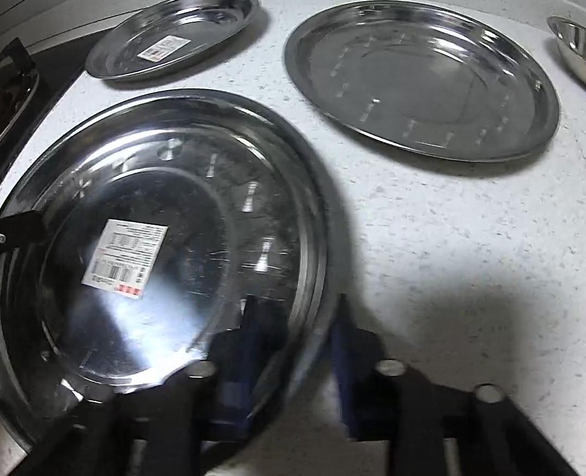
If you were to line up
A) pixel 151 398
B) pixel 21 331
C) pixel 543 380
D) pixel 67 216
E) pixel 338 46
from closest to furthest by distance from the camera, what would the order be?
pixel 151 398 → pixel 543 380 → pixel 21 331 → pixel 67 216 → pixel 338 46

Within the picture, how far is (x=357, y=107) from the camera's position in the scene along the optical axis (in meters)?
0.167

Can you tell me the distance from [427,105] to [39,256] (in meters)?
0.231

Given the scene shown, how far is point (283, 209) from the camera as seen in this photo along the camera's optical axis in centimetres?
13.3

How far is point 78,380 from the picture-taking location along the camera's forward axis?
110 mm

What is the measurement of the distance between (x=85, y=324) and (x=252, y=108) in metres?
0.129

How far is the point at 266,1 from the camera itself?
0.861 feet

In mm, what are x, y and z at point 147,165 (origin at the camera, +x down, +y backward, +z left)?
(-38, -163, 78)

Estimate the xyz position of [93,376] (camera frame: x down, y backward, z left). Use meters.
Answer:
(0.059, -0.112, 0.083)

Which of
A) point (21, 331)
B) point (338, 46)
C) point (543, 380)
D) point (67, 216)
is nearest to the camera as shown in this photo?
point (543, 380)

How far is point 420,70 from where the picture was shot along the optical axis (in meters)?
0.181

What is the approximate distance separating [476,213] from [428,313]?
0.170ft

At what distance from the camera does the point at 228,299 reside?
0.124 m

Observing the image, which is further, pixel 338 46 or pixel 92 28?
pixel 92 28

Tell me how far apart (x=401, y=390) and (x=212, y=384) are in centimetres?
4.5

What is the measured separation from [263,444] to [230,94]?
0.158 metres

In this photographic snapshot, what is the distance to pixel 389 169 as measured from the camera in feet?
0.477

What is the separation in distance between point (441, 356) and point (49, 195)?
0.704 ft

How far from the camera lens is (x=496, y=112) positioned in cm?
15.6

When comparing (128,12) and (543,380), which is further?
(128,12)

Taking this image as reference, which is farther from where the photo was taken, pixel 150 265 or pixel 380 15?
pixel 380 15

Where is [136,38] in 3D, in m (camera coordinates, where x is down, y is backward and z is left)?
(-0.194, -0.255, 0.154)

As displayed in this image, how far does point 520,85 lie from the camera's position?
163 millimetres
